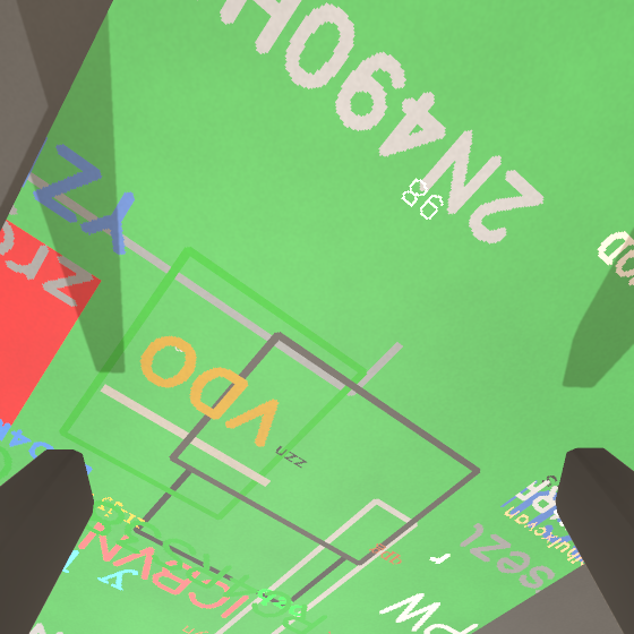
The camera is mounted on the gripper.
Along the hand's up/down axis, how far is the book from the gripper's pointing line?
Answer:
up by 2.9cm
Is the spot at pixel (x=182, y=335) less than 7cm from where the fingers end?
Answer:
yep
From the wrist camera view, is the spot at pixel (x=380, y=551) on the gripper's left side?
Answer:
nope
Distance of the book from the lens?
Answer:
about 9.4cm
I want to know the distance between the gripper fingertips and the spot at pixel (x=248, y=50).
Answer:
about 7.4cm
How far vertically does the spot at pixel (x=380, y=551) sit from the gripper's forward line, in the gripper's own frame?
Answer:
down by 4.0cm
